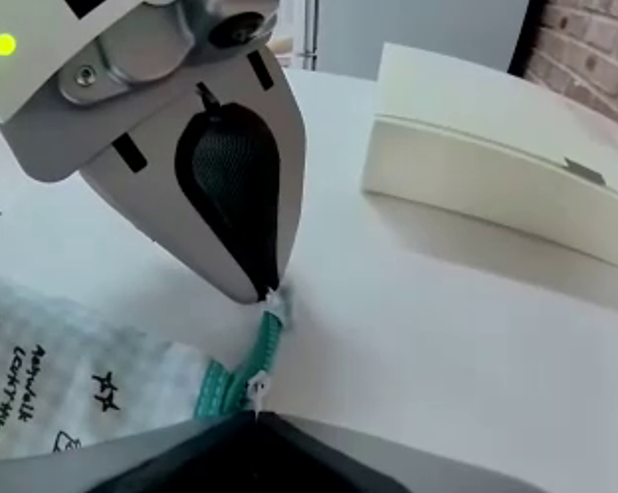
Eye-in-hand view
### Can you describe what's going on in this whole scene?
A close-up view shows gripper fingers over a white surface, near the green zip of a pale pouch with black writing and doodles. A cream-coloured box sits to the upper right. Part of a brick wall and a grey panel are visible in the background.

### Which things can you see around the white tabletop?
Gripper fingers, a pouch with a green zip, a cream box, a brick wall

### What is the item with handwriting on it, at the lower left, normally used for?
Holding small items

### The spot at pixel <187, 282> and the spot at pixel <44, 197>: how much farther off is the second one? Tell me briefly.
Something like 5.3 cm.

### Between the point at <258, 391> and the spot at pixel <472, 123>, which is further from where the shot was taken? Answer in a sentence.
The spot at pixel <472, 123> is deeper.

